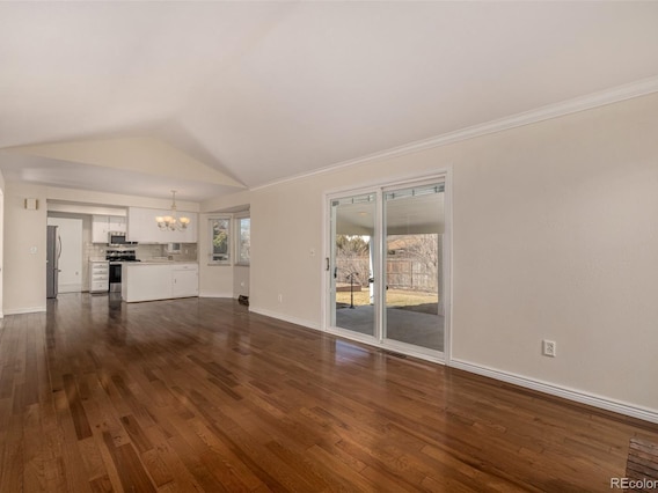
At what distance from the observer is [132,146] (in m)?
4.94

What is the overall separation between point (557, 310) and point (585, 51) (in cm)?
200

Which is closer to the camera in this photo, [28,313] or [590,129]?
[590,129]

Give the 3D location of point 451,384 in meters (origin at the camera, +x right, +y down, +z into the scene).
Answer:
(1.13, 1.29, 3.02)

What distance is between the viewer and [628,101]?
255 centimetres

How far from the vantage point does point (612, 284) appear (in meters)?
2.60

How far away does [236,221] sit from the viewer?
27.1 feet

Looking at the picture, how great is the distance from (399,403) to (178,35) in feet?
11.1

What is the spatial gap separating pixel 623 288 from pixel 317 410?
2533mm

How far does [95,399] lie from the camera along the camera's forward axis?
2.53 metres

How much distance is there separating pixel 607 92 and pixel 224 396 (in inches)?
155

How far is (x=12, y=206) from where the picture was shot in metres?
5.70

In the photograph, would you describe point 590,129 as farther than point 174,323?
No

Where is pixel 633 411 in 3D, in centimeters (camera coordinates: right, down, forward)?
(228, 124, 250)

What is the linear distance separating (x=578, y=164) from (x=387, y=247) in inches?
82.1

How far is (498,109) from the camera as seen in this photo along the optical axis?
299 centimetres

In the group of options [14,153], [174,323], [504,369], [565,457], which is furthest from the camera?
[174,323]

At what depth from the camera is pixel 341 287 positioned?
4802 mm

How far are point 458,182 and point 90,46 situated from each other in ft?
11.1

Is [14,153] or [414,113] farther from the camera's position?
[14,153]

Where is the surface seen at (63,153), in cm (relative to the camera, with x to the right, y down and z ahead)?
(-372, -130, 429)

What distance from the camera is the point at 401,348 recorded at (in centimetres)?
397

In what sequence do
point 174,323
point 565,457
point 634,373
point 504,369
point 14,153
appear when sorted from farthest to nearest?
point 174,323, point 14,153, point 504,369, point 634,373, point 565,457
